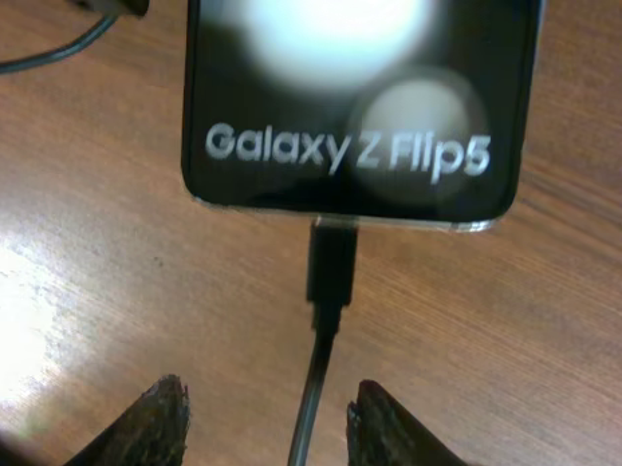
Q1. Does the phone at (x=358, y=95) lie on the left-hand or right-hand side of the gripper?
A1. right

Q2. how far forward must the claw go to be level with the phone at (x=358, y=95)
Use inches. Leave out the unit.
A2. 0.9

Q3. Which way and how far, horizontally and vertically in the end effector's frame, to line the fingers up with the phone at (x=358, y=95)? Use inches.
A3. 0.7 to the right and 2.4 up

